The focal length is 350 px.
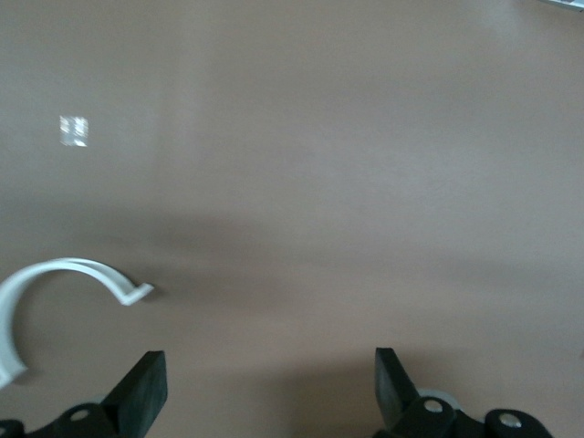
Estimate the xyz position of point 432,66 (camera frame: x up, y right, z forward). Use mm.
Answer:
(183, 161, 410)

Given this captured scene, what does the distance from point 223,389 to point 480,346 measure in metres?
0.325

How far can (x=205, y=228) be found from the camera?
40.6 cm

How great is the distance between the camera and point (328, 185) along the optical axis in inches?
16.24

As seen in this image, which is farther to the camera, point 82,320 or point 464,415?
point 82,320

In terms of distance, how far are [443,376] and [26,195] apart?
0.537 meters

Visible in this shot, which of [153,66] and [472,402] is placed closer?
[153,66]

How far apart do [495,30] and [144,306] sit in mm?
523

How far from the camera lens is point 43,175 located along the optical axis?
38.8 centimetres

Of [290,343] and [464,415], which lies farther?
[290,343]

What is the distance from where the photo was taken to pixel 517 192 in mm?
431

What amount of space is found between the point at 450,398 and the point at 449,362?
4.7 centimetres

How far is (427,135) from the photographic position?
16.40 inches

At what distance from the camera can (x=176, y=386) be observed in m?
0.419

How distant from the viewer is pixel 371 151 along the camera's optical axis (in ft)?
1.355

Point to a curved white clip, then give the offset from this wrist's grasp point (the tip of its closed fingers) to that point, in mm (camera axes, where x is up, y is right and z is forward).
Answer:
[17,284], offset (-5, -294, 220)

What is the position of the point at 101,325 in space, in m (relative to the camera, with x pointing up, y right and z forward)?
(-0.119, -0.224, 0.407)

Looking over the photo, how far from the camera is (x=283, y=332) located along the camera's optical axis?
42.4 cm
